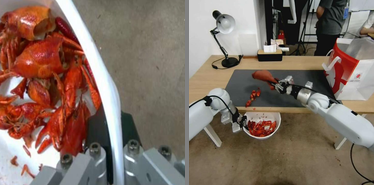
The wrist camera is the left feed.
1. How far is the surface at (180,105) from me, looking through this camera? [inches] Just the number.
26.4
2. How much farther from the camera is the surface at (90,3) than the surface at (30,161)? [inches] Just the number.
23.5
3. I'd like to know the distance between the surface at (155,115) and the surface at (2,178). [inches] Just the number.
26.4
